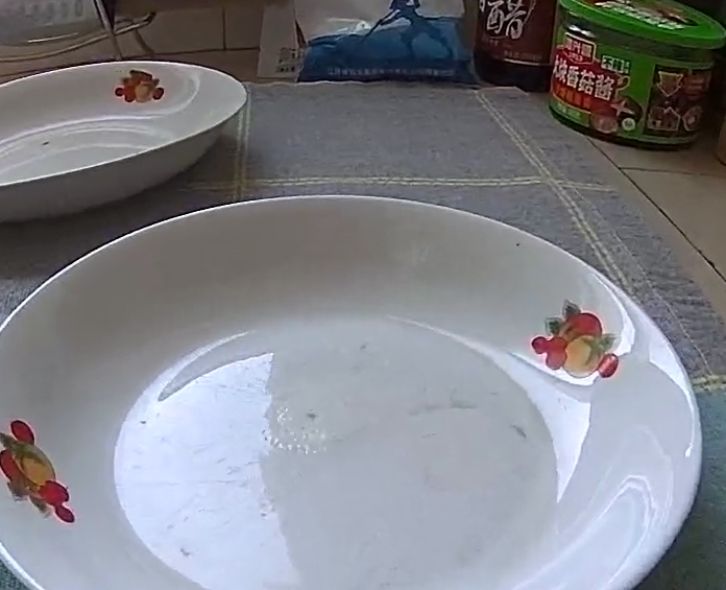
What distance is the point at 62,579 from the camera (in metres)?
0.14

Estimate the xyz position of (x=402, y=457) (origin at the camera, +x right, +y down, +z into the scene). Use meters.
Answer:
(0.010, 0.042, 0.200)

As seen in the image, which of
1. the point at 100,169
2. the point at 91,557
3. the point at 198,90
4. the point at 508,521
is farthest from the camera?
the point at 198,90

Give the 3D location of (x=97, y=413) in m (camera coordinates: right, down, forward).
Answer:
(-0.073, 0.030, 0.205)

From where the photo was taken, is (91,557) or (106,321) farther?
(106,321)

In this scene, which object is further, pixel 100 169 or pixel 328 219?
pixel 100 169

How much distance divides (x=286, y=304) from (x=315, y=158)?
15.1 centimetres

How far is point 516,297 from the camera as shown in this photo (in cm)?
24.1

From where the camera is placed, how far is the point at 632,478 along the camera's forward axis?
0.570 feet

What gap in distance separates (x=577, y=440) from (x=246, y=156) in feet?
0.80

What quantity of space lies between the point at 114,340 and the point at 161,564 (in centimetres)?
7.9

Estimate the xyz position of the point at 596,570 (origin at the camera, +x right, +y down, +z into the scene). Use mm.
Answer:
(48, 54, 146)

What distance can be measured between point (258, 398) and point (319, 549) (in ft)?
0.19

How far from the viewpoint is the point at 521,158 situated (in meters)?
0.40

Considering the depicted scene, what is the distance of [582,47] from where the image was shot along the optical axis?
0.43 metres

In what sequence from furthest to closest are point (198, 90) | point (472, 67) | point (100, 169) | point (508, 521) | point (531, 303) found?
point (472, 67) > point (198, 90) > point (100, 169) > point (531, 303) > point (508, 521)

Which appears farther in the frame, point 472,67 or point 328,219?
point 472,67

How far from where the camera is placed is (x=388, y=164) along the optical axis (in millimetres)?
380

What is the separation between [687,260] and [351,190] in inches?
5.94

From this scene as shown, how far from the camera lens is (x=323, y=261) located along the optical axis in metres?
0.26

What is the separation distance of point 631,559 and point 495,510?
0.05 meters

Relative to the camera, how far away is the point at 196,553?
16.9 centimetres

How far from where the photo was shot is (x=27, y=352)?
0.651 ft
